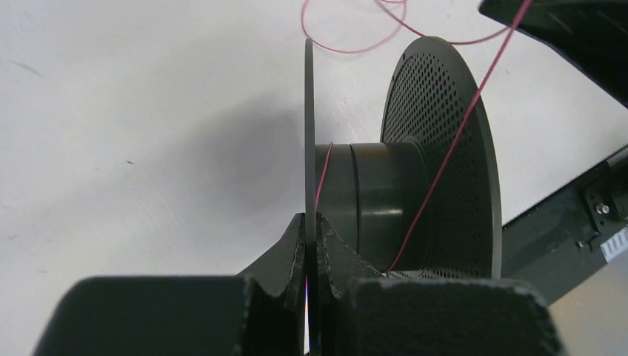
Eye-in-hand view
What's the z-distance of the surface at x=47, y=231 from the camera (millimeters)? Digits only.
305
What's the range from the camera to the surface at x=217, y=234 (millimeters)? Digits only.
337
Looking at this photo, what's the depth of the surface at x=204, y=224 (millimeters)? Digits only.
334
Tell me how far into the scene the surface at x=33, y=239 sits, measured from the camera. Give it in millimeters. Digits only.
303
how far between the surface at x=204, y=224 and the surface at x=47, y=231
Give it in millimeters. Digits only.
145
